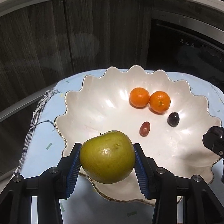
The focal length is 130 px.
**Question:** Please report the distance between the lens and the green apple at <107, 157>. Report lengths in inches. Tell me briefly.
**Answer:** The green apple at <107, 157> has a depth from the camera of 3.4 in.

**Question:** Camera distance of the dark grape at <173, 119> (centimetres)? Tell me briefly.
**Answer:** From where the picture was taken, the dark grape at <173, 119> is about 23.8 cm away.

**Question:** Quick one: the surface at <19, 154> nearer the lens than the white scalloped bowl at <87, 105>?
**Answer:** Nope.

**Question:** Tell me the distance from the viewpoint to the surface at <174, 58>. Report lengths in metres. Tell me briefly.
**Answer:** The camera is separated from the surface at <174, 58> by 0.510 m.

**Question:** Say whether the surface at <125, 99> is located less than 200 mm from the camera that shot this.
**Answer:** Nope.

